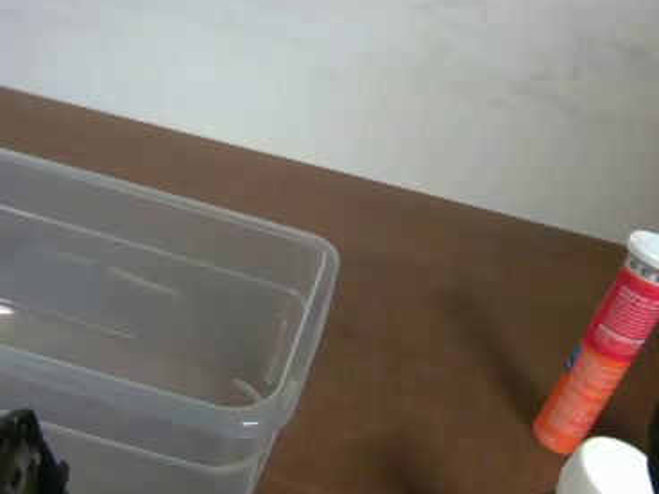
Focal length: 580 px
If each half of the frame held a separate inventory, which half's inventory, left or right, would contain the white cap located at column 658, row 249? right
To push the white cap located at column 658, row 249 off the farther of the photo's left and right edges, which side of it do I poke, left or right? right
